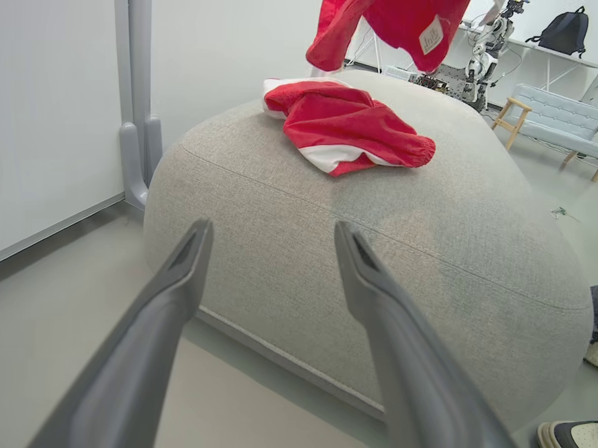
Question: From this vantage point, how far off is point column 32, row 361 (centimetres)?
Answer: I'd say 40.2 cm.

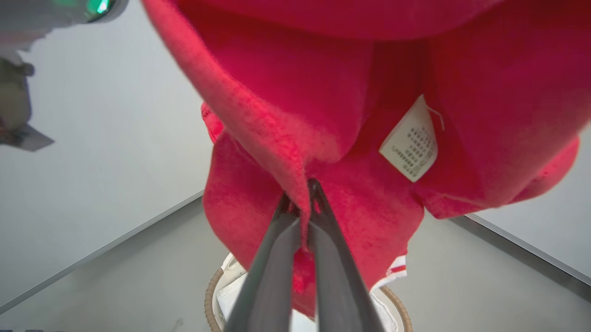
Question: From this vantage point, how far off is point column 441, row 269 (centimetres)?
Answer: I'd say 54.9 cm.

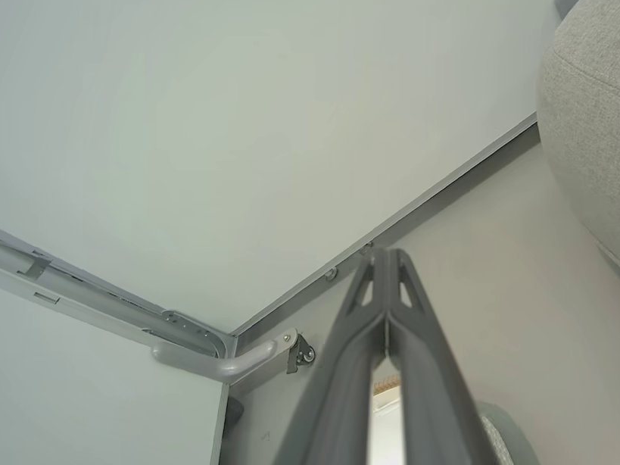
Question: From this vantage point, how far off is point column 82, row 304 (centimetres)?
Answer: I'd say 75.7 cm.

